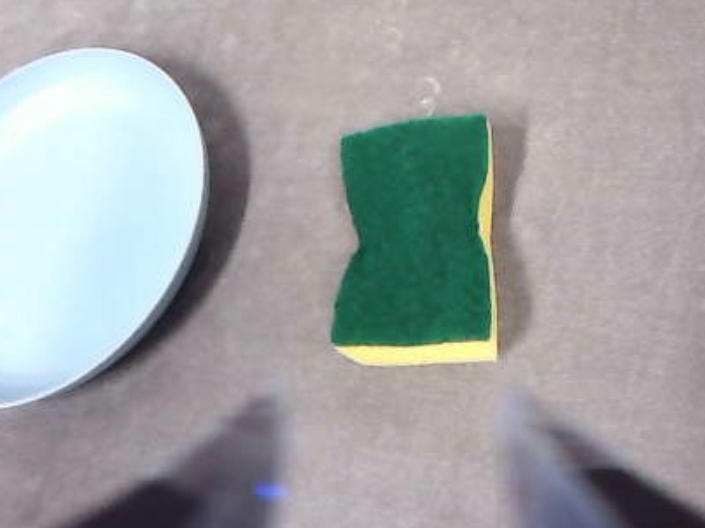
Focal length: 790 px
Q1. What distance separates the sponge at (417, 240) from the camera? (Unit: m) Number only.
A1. 0.319

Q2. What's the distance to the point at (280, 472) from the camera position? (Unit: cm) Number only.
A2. 34.4

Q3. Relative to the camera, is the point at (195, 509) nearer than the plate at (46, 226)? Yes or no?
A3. Yes.

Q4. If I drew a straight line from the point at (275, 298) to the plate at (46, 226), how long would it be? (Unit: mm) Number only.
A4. 150

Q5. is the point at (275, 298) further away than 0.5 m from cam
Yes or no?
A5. No.

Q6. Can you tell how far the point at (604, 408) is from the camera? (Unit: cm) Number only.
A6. 30.1

